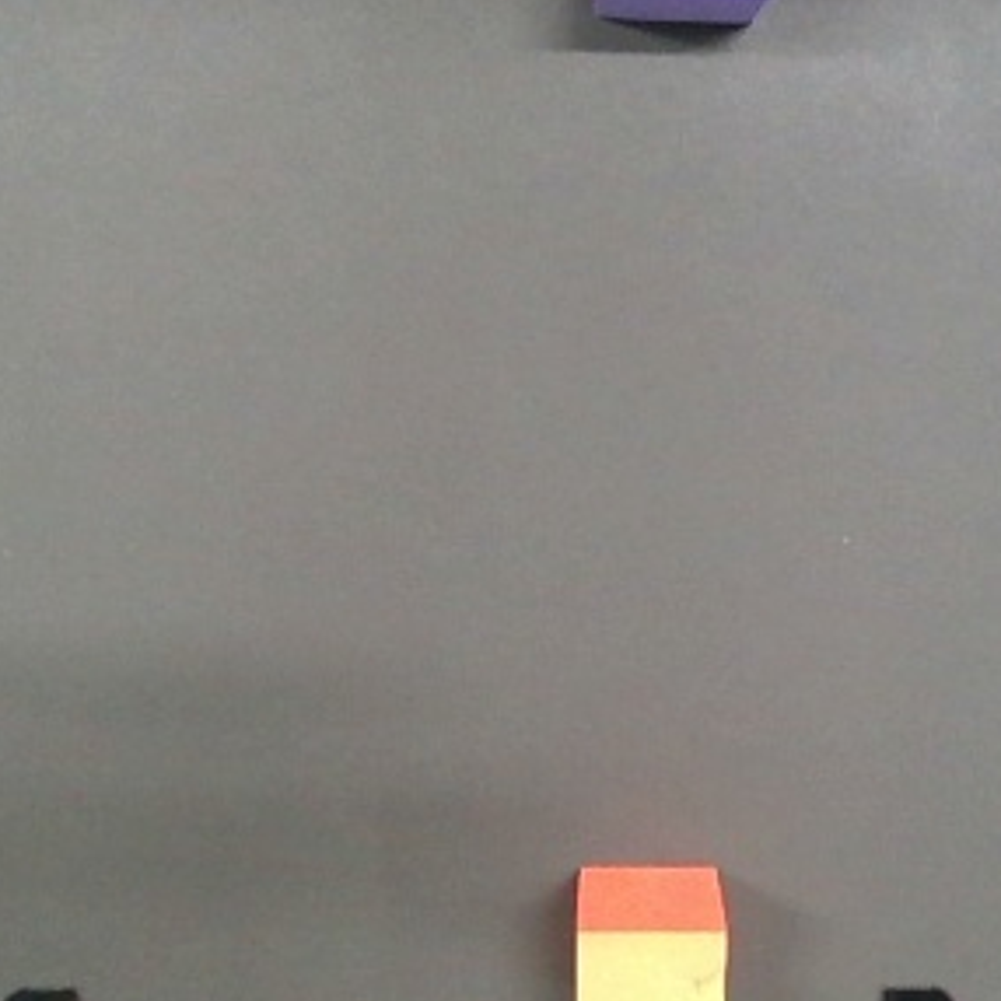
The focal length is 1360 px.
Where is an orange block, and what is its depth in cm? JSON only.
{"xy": [649, 922], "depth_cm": 54.8}
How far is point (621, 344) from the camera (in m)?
0.547
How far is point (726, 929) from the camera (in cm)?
54.1
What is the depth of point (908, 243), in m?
0.534
